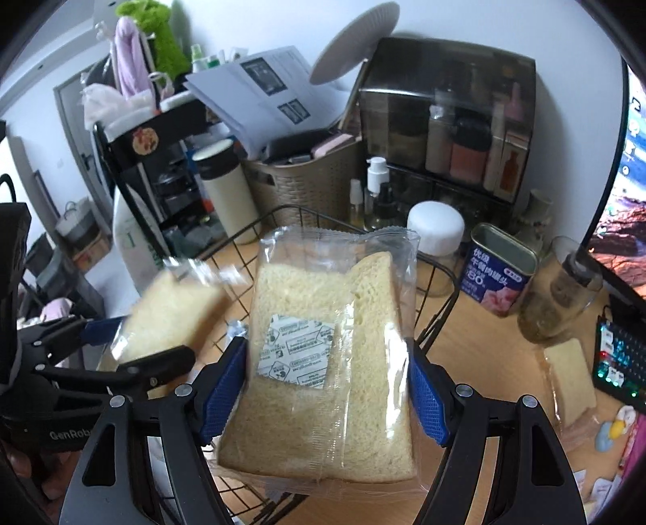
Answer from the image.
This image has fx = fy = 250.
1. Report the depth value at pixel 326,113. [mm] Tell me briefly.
Pixel 326,113 has a depth from the camera of 421 mm.
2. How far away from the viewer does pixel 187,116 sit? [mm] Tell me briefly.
In camera coordinates, pixel 187,116 has a depth of 297 mm.
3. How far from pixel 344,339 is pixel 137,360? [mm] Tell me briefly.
As the crow flies, pixel 137,360 to pixel 344,339 is 105 mm.
